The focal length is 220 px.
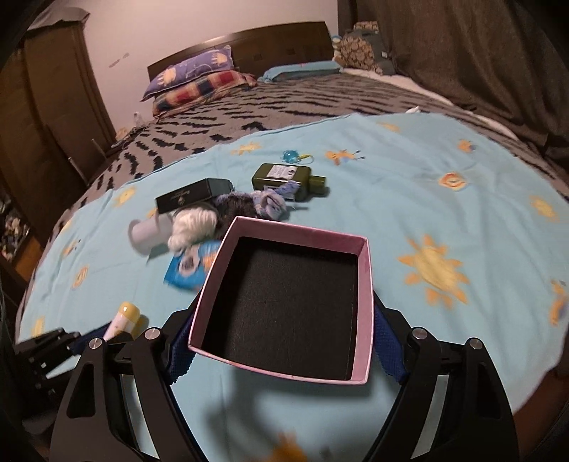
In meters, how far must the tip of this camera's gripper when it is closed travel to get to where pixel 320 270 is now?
0.027

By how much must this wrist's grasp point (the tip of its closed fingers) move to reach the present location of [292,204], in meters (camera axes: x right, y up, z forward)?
(0.009, 0.069, 0.108)

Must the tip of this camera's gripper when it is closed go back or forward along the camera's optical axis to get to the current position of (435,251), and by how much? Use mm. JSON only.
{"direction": "forward", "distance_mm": 21}

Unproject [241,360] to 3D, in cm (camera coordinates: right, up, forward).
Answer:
(-1.9, -5.8, 8.7)

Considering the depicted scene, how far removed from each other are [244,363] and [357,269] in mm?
78

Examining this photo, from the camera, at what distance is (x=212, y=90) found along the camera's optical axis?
1091 millimetres

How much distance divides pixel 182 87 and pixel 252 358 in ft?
4.961

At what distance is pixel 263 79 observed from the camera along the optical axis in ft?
4.063

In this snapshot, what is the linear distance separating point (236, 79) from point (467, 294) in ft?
4.741

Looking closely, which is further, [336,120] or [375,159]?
[336,120]

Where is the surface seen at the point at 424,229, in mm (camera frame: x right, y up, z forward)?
(127, 4, 168)

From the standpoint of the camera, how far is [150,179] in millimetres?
407

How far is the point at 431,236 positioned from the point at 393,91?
83.5 cm

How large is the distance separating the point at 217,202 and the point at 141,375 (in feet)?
0.631

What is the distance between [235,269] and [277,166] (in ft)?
0.564

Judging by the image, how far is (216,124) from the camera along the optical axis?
62.1 cm

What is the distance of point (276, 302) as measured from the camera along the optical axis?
108mm

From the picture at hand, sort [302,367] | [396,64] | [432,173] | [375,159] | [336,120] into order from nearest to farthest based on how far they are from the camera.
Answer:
[302,367]
[432,173]
[375,159]
[336,120]
[396,64]

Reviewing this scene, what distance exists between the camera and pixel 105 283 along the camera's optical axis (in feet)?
0.704

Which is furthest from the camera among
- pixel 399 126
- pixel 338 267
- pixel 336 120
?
pixel 336 120

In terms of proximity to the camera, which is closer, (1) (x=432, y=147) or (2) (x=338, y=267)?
(2) (x=338, y=267)

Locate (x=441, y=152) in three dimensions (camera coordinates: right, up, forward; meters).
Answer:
(0.263, 0.136, 0.277)

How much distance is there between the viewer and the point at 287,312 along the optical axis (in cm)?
10.4

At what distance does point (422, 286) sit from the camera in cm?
13.4

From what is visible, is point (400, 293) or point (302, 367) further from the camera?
point (400, 293)

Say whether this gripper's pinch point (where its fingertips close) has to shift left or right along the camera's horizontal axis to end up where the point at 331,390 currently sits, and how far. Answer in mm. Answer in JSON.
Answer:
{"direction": "right", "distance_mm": 28}

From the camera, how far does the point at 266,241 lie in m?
0.129
